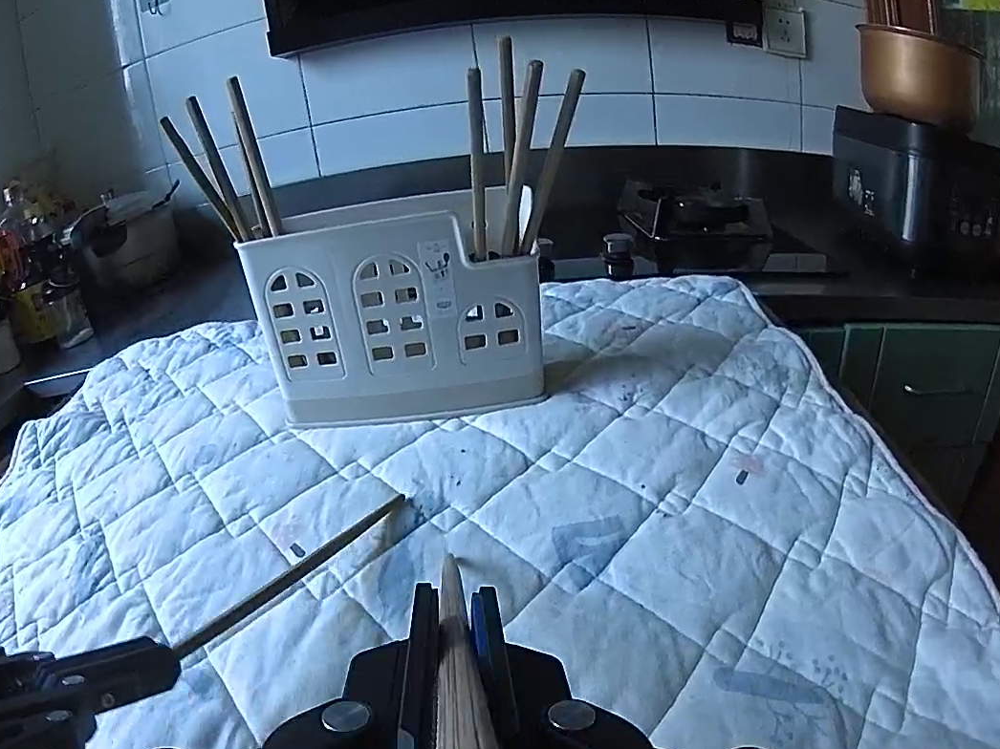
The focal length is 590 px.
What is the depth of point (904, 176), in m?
0.577
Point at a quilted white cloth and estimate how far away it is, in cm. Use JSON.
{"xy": [732, 571], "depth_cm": 25.7}
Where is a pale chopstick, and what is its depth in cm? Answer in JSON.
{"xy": [541, 196], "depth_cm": 31.9}
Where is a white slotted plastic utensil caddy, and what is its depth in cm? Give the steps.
Position in the image: (381, 321)
Opposite edges: (263, 331), (538, 288)
Size in the image = sqrt((538 - 263)^2 + (331 - 288)^2) = 278 px
True size: about 18.7 cm
Depth = focal length * true size / size in the image = 590 * 18.7 / 278 = 39.7 cm
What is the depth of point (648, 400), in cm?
39.5
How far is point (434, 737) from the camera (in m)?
0.081
